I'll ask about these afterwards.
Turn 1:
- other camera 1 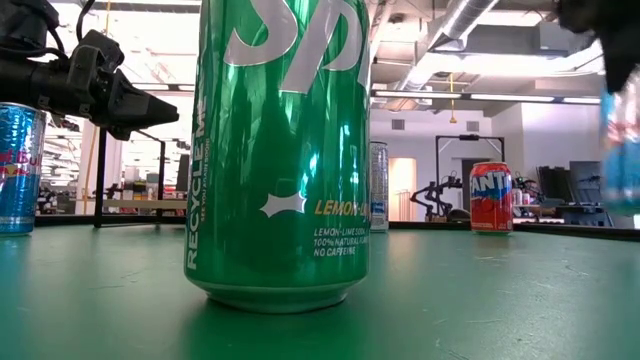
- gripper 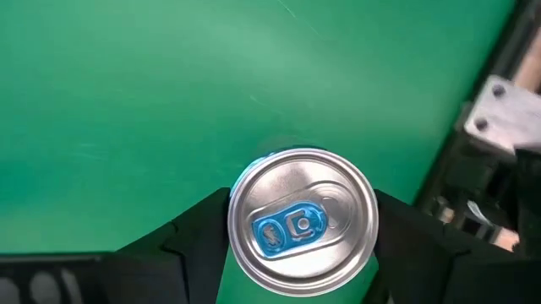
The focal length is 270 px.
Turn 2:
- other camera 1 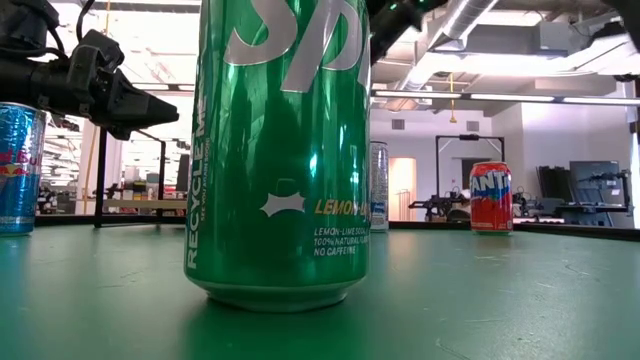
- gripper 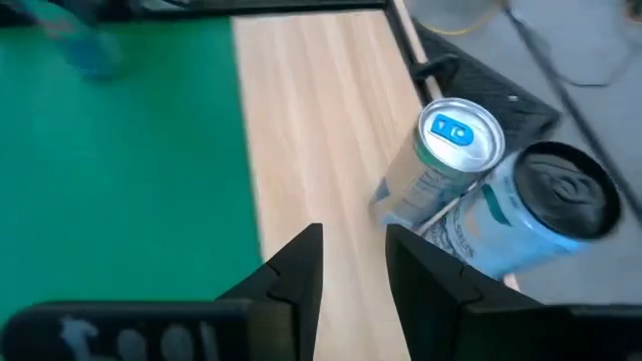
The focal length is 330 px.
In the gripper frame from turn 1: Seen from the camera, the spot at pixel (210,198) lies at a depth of 9.4cm.
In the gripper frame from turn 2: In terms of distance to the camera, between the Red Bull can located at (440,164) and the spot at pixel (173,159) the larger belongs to the spot at pixel (173,159).
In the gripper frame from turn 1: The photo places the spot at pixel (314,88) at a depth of 25.7cm.
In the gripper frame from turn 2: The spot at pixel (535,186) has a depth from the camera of 15.0cm.
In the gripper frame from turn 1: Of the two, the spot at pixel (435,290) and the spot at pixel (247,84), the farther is the spot at pixel (247,84).
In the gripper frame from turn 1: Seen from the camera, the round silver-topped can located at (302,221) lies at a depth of 8.5cm.
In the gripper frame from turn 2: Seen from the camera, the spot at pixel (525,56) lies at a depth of 175.6cm.
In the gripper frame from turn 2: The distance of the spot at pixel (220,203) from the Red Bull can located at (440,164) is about 23.9cm.
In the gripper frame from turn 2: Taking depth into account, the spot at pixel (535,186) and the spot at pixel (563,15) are 246.1cm apart.
